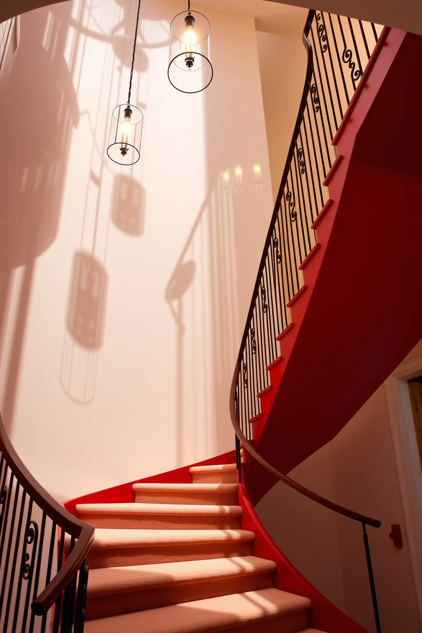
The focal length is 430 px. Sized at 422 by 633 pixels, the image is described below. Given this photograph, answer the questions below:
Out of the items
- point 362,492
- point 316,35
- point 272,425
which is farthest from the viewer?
point 316,35

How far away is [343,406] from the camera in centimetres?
416

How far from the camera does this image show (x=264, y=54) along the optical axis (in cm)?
812

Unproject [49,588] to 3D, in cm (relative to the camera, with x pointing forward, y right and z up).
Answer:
(165, -62, -104)

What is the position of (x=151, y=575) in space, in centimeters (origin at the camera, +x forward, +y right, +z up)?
(263, -36, -157)

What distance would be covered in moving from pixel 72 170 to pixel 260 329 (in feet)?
9.15

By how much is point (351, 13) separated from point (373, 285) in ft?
6.43

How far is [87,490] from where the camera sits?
4.05 meters

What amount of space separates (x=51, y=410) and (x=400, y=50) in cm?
381

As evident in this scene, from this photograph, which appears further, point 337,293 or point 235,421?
point 235,421

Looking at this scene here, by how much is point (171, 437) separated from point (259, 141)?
4.43 meters

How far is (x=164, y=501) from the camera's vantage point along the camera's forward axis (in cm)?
387

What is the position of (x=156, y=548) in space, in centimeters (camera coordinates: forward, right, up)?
(301, -38, -161)

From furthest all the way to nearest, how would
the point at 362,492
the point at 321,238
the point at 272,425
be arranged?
the point at 362,492
the point at 272,425
the point at 321,238

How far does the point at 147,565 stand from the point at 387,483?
297 cm

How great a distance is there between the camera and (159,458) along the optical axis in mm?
4531

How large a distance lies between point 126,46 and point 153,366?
4.44m

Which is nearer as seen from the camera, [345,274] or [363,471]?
[345,274]

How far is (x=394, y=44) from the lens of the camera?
2.33 m

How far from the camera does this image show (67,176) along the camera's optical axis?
4867 mm

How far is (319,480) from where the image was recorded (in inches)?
220

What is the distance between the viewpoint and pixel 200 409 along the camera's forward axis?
4.96 m

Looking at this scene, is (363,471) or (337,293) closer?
(337,293)
